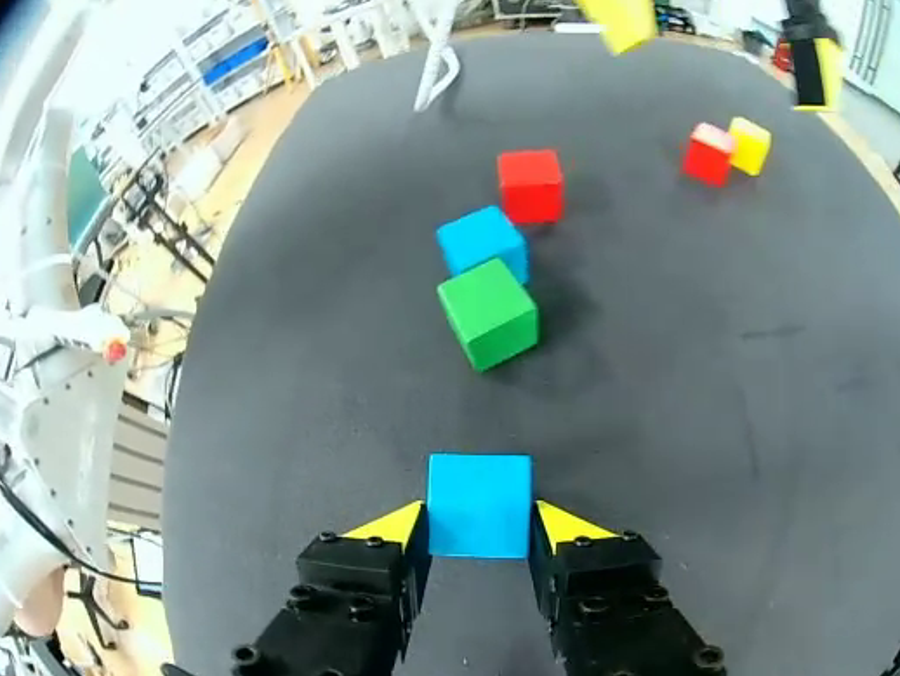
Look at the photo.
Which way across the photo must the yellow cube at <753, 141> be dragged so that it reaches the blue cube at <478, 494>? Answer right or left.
left
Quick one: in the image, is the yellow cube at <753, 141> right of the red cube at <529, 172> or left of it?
right
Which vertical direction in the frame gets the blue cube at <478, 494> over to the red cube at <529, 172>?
up
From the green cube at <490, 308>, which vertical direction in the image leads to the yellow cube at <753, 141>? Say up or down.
up
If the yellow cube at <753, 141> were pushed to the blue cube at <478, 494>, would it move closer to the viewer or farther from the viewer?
closer
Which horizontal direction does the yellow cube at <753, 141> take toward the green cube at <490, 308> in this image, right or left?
left
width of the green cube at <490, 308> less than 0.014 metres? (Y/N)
N
